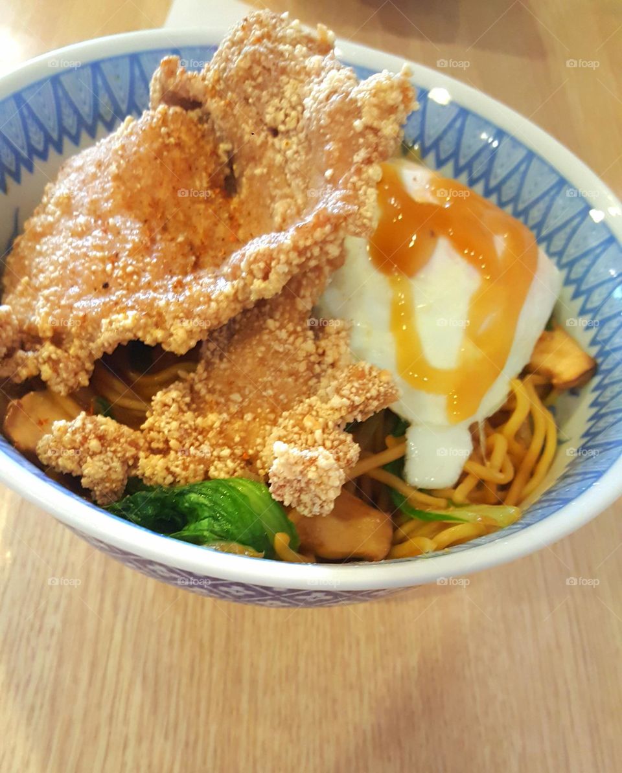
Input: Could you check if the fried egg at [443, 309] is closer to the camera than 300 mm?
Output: Yes.
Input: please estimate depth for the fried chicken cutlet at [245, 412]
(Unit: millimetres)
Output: Roughly 234 mm from the viewpoint.
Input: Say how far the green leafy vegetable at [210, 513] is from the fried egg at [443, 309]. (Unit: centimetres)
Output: roughly 8.6 cm
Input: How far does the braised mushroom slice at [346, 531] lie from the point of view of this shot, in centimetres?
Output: Approximately 23.3 cm.
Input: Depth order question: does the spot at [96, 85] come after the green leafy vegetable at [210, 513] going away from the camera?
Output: Yes.
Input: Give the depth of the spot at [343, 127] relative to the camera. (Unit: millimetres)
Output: That's 220 mm.
